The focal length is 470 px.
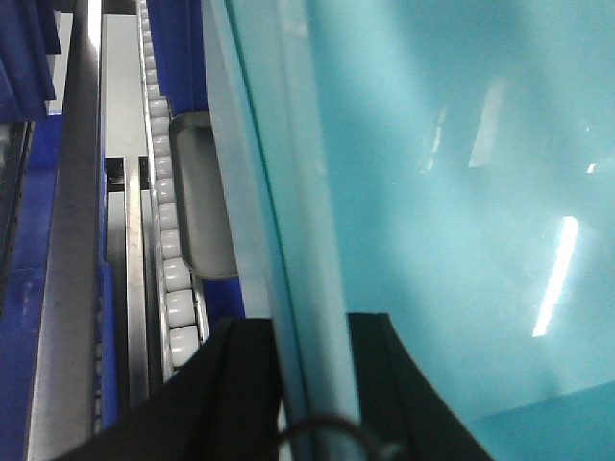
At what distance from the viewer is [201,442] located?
6.8 cm

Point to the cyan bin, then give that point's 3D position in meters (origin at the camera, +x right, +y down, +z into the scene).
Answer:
(461, 173), at (0.075, -0.016, 0.216)

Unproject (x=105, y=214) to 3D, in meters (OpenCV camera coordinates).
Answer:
(-0.175, 0.005, 0.436)

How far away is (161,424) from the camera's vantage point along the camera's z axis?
68 millimetres

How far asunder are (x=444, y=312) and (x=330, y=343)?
143 millimetres

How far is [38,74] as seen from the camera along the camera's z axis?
0.49 m

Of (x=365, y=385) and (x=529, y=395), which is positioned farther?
(x=529, y=395)

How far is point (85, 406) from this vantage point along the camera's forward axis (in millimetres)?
310

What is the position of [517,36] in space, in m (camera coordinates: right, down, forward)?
(0.100, -0.078, 0.216)

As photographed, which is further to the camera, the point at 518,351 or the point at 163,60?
the point at 163,60

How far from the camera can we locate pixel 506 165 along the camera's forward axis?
216mm

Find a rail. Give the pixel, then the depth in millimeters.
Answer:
[71, 240], 393 millimeters

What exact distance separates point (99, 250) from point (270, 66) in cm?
35.4

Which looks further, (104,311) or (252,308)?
(104,311)

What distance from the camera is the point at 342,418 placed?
0.244 feet

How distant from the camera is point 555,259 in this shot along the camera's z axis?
0.21 metres

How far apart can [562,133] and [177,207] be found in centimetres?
36.5

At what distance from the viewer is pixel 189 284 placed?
1.438 feet

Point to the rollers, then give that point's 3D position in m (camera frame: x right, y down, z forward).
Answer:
(165,240), at (-0.128, 0.031, 0.466)

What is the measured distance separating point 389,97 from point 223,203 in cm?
29.5
